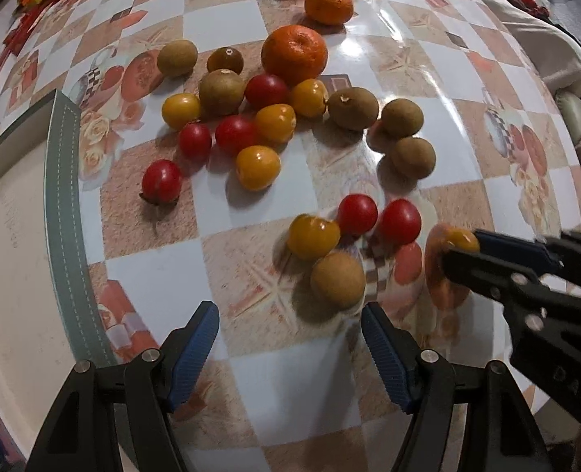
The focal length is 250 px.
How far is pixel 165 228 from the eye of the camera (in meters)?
0.12

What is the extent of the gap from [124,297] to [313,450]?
0.15 metres

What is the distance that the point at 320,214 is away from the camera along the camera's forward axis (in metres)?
0.13

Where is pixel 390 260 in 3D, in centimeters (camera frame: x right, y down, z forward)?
(5.4, 1.3, 13.0)

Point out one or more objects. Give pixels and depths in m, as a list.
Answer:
- kiwi [337, 281]: 0.106 m
- orange [295, 53]: 0.108 m
- yellow tomato [312, 236]: 0.110 m

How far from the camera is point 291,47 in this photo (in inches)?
4.22

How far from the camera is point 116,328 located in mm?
116

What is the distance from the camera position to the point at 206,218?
126 millimetres

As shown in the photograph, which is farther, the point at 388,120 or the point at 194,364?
the point at 388,120

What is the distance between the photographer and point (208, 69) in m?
0.12

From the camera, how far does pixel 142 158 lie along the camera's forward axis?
0.13 meters

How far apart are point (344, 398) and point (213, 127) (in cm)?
17.0

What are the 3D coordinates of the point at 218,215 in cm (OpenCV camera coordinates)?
(-3.7, -1.1, 12.7)

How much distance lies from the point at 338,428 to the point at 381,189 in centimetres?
14.4

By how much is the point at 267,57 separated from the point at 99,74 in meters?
0.15

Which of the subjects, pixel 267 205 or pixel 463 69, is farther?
pixel 463 69

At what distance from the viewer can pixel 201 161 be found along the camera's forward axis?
0.13 metres

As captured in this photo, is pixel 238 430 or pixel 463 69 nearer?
pixel 238 430
